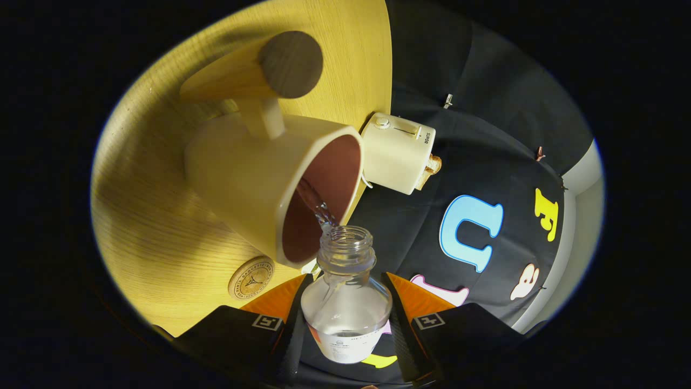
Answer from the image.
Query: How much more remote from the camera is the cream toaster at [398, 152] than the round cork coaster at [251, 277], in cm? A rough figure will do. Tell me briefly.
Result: 15 centimeters farther.
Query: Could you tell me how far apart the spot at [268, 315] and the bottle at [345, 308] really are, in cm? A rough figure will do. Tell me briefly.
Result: They're about 4 centimeters apart.
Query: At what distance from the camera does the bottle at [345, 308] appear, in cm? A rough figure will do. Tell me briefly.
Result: Around 9 centimeters.
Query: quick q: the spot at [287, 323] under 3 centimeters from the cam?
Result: no
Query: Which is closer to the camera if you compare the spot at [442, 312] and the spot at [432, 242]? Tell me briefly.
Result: The spot at [442, 312] is nearer.
